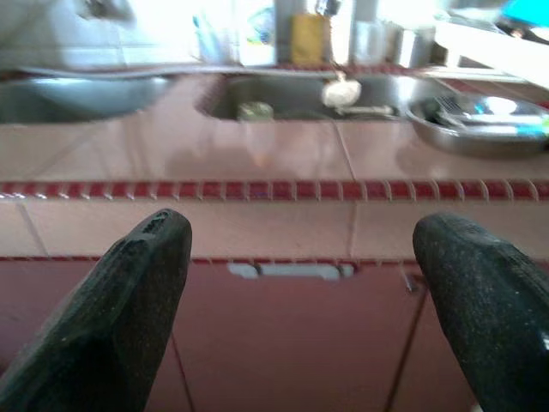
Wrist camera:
From the lens, the spot at pixel (x=352, y=27) is about 0.667 metres away.
When the spot at pixel (x=517, y=377) and the spot at pixel (x=258, y=25) are compared by distance to the camera, the closer is the spot at pixel (x=517, y=377).
A straight line from the spot at pixel (x=159, y=26) to the spot at pixel (x=517, y=377) would be 0.828 metres long.
Measured in 3D, the distance from the spot at pixel (x=358, y=118) to the spot at pixel (x=352, y=27) is 0.175 metres.
The spot at pixel (x=279, y=32) lies at roughly 0.702 metres from the camera.
